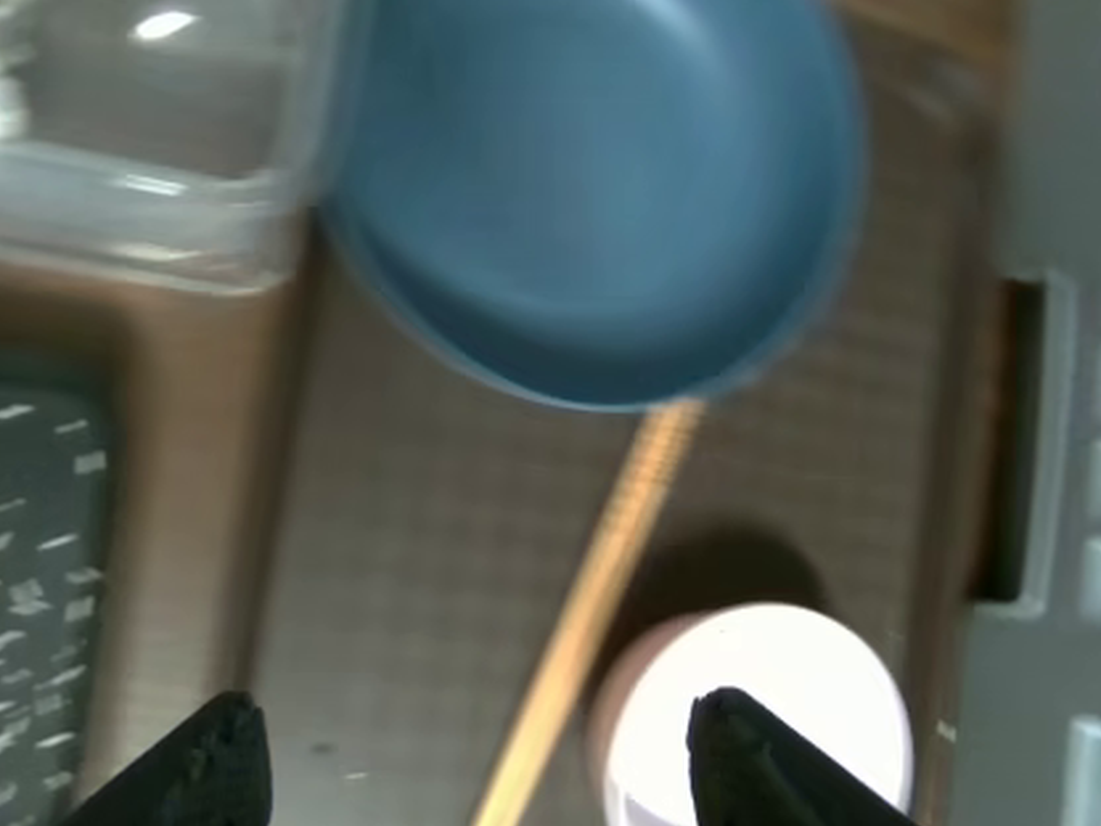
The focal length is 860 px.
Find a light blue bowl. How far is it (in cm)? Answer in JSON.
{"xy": [591, 202], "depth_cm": 34.3}
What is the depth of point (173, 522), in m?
0.300
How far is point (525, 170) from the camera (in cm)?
33.6
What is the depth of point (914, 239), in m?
0.386
